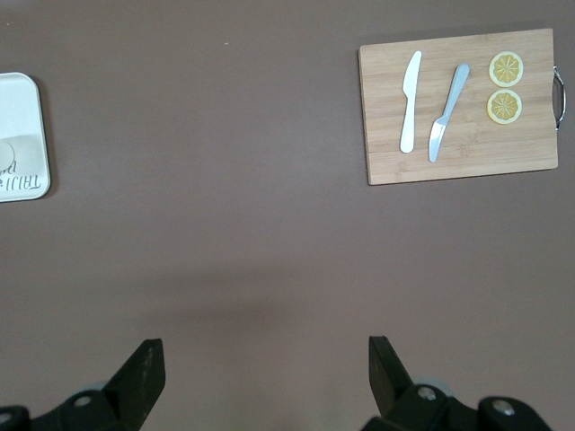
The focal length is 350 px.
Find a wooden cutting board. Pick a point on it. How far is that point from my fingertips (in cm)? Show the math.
Where the fingertips would meet: pixel (266, 343), depth ≈ 16.4 cm
Wooden cutting board: pixel (478, 145), depth ≈ 59.6 cm
Forward = object depth - fingertip depth = 59.6 - 16.4 = 43.2 cm
Right of the fingertips ≈ 33.7 cm
Down from the fingertips ≈ -18.2 cm
Distance = √(forward² + right² + down²) = √(43.2² + 33.7² + (-18.2)²) = 57.7 cm
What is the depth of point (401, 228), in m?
0.620
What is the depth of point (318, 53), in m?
0.604
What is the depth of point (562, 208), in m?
0.615
